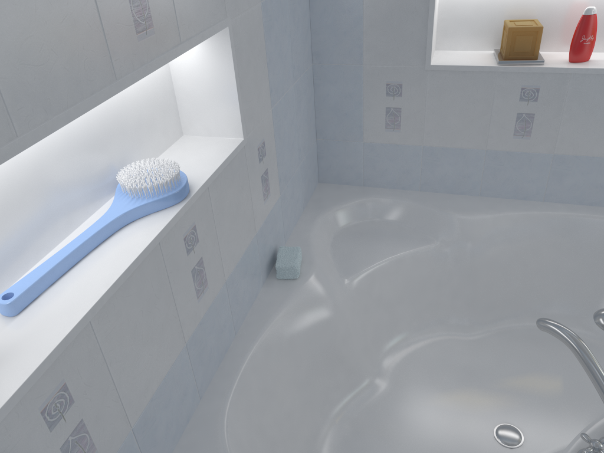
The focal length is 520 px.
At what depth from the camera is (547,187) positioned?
214 centimetres

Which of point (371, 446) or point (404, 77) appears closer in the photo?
point (371, 446)

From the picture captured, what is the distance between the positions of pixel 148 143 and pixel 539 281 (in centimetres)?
165

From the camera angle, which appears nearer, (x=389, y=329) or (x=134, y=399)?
(x=134, y=399)

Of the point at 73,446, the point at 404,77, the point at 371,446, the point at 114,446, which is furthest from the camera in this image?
the point at 404,77

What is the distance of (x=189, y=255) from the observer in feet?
4.23

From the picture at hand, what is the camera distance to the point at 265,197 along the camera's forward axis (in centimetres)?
177

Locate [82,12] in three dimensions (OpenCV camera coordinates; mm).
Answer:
(-357, -348, 852)

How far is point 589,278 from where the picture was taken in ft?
6.96

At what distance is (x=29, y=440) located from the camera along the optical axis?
84 cm

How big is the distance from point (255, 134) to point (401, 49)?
2.49 feet

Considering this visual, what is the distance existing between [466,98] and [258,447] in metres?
1.47

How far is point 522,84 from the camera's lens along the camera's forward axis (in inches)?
76.9

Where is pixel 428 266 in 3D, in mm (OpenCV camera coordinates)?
(516, 162, 2132)

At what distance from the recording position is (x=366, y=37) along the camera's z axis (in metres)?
2.02

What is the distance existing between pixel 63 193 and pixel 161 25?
41 centimetres

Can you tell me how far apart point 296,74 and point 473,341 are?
4.18 ft

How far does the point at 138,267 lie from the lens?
109 centimetres

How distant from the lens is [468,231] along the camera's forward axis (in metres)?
2.12

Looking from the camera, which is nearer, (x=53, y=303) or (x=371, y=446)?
(x=53, y=303)

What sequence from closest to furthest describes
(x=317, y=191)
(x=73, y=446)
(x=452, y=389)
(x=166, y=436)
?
(x=73, y=446) → (x=166, y=436) → (x=452, y=389) → (x=317, y=191)

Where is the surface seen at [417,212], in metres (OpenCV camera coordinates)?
(0.50, -0.06, 2.23)

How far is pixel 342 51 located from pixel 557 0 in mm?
810
